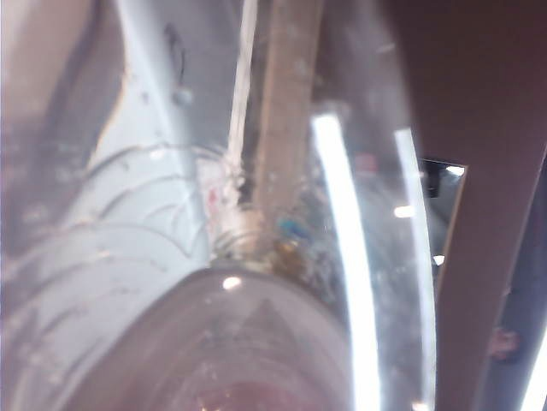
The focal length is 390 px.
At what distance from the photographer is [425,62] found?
19.51 inches

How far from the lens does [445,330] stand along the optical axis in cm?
54.5

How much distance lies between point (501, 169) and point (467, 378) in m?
0.294

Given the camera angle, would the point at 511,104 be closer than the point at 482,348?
Yes

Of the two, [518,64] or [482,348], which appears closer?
[518,64]

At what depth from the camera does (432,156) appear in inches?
20.12

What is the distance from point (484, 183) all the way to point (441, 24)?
205 millimetres

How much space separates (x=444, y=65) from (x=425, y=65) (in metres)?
0.022

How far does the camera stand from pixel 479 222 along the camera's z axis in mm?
507

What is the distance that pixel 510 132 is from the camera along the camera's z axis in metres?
0.478

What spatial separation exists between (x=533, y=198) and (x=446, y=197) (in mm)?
100

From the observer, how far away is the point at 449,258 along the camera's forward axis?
1.728ft

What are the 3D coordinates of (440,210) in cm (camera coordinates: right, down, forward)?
(21.5, 0.8, 51.6)

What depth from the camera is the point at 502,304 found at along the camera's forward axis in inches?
20.40

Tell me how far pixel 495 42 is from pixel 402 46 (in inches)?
4.20

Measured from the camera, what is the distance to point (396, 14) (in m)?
0.497

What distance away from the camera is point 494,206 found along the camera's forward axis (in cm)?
49.8

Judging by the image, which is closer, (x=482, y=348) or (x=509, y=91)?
(x=509, y=91)

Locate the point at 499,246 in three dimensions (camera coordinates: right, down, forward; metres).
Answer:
(0.285, 0.054, 0.504)

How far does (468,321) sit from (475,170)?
206mm

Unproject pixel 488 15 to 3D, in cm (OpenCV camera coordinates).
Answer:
(25.0, -22.4, 46.4)
